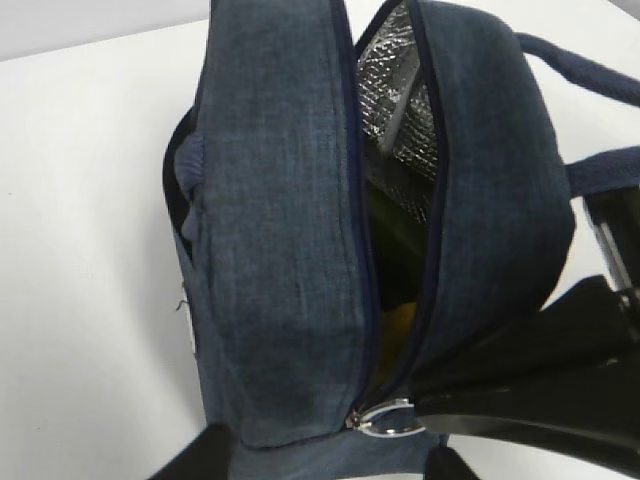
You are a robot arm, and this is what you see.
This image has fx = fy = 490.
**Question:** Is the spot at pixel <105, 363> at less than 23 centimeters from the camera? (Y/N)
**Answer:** N

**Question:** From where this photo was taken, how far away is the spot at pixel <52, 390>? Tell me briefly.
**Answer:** 28.0 centimeters, roughly.

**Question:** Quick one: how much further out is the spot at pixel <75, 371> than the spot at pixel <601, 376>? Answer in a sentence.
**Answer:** It's 17.8 centimeters deeper.

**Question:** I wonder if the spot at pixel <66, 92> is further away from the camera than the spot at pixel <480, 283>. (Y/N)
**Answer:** Y

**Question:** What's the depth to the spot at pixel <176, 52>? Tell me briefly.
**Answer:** About 45.2 centimeters from the camera.

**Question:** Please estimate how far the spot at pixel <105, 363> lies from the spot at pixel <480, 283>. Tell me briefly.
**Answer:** Approximately 24.5 centimeters.

